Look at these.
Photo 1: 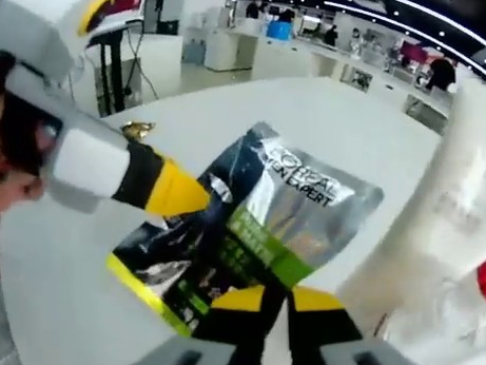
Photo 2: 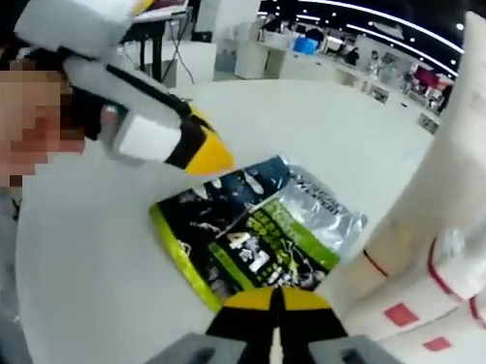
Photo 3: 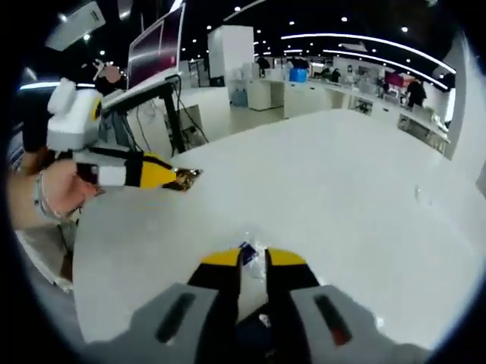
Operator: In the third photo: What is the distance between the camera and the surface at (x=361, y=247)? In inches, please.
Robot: 5.5 inches
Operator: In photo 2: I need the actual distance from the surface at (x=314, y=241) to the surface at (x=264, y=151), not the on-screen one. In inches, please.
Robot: 5.0 inches
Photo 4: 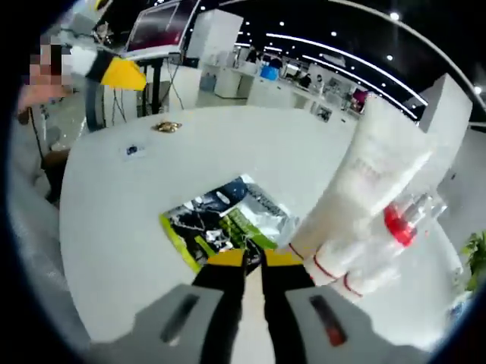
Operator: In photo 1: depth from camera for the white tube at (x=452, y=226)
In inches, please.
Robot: 2.0 inches
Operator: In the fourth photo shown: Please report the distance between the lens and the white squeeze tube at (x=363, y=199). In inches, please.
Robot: 3.5 inches
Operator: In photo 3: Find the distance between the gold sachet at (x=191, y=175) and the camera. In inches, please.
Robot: 10.6 inches
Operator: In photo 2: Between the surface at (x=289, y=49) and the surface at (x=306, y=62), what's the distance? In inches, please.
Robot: 18.4 inches
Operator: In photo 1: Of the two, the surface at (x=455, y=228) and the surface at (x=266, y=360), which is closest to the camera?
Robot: the surface at (x=455, y=228)
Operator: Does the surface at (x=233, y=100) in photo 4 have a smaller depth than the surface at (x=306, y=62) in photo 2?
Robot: no
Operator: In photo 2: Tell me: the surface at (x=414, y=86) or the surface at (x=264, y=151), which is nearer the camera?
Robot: the surface at (x=264, y=151)
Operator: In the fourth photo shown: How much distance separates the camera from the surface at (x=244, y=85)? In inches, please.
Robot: 135.4 inches
